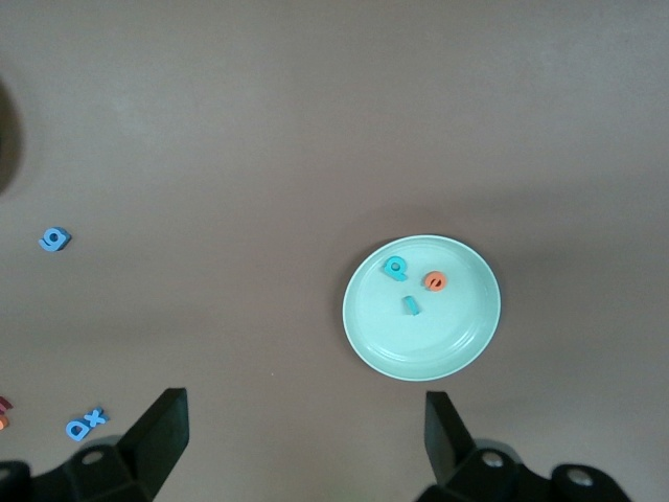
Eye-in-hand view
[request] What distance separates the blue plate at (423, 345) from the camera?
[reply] About 54.3 cm.
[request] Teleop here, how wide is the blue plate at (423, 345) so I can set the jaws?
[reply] Best guess: 19.7 cm.
